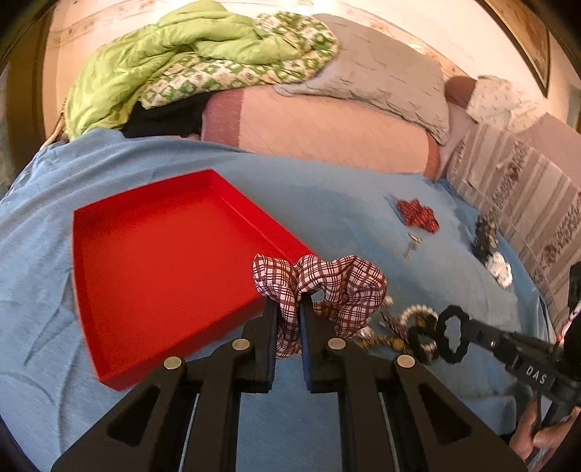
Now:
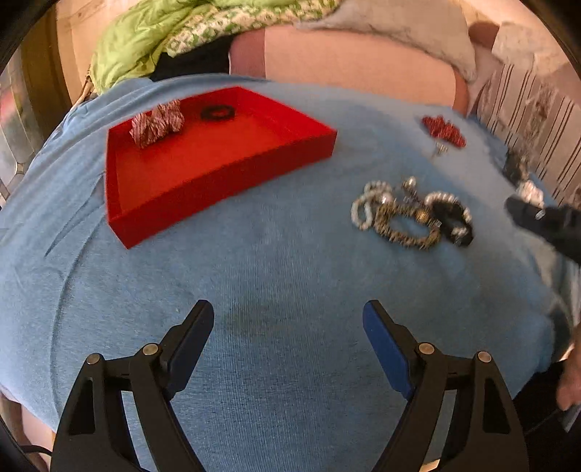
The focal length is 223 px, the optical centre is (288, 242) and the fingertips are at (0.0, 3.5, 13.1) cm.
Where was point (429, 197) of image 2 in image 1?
[403, 318]
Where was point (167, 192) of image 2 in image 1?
[153, 356]
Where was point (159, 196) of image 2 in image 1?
[145, 360]
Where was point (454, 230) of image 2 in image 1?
[426, 347]
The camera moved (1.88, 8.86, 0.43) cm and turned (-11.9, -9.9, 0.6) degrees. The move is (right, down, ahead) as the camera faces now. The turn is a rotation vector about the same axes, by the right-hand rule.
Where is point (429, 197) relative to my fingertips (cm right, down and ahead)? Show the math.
Match in image 1: (403, 318)
Lens distortion: too large to triangulate
Depth ≈ 20.9 cm
Right of the camera ≈ 15.6 cm
Down from the camera ≈ -5.0 cm
From the fingertips = (right, down, depth) − fingertips = (15.6, -5.0, 20.9) − (0.0, 3.5, 13.1) = (15.6, -8.5, 7.8) cm
Is that point where the fingertips would close? no
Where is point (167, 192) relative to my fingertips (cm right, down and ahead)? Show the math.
Match in image 1: (153, 356)
Lens distortion: too large to triangulate
Depth ≈ 14.7 cm
Right of the camera ≈ -9.1 cm
Down from the camera ≈ -3.8 cm
From the fingertips = (right, down, depth) − fingertips = (-9.1, -3.8, 14.7) − (0.0, 3.5, 13.1) = (-9.1, -7.3, 1.6) cm
Is that point where the fingertips would close? no
